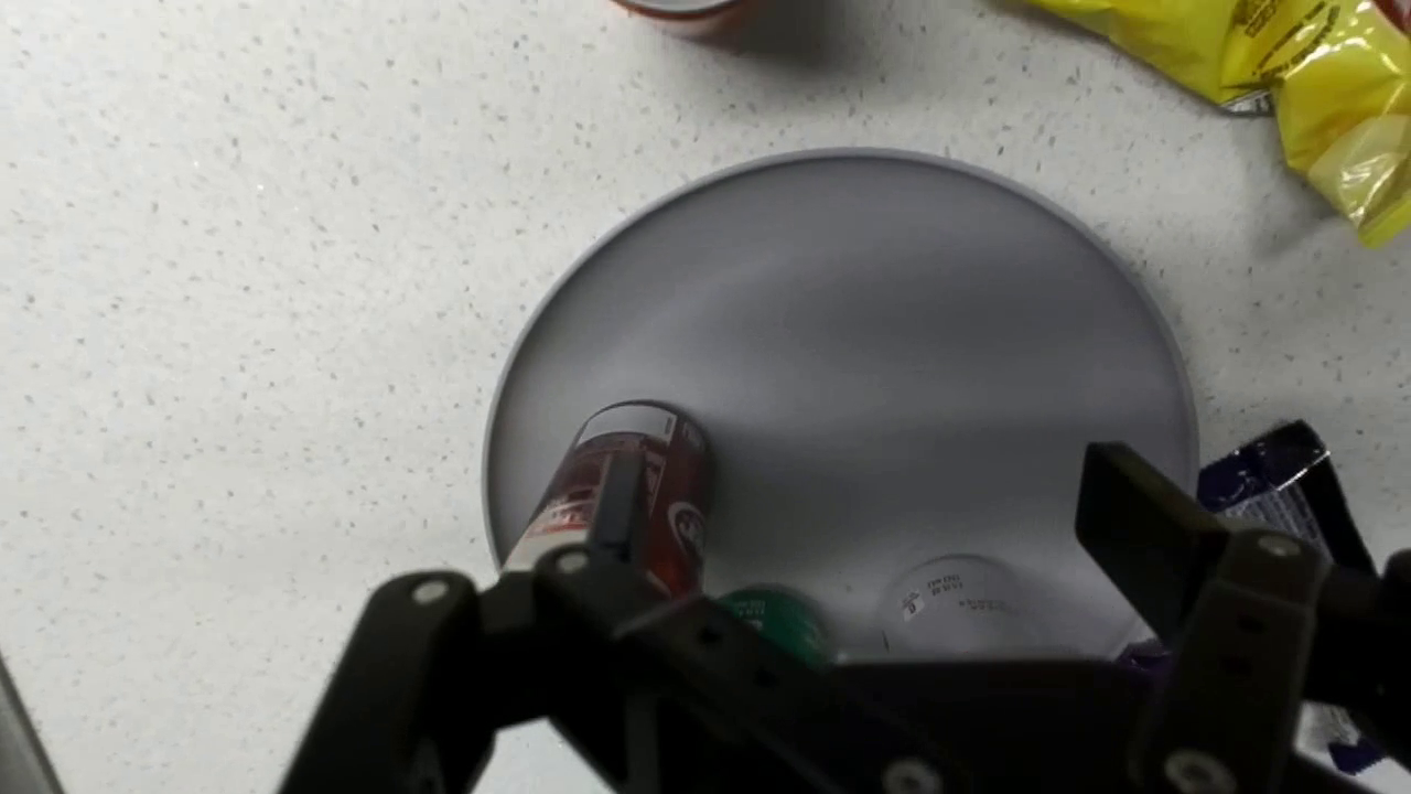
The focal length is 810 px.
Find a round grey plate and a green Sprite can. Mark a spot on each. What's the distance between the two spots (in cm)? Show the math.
Round grey plate: at (898, 332), depth ≈ 28.9 cm
Green Sprite can: at (781, 615), depth ≈ 31.3 cm
Gap in the image plane ≈ 11.5 cm
Depth gap = 31.3 - 28.9 = 2.4 cm
Straight-line distance = sqrt(gap in the image plane^2 + depth gap^2) = sqrt(11.5^2 + 2.4^2) = 11.7 cm
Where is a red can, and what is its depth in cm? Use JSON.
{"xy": [648, 428], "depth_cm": 28.5}
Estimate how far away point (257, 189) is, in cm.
28.1
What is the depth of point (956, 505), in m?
0.313
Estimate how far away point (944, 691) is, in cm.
9.2
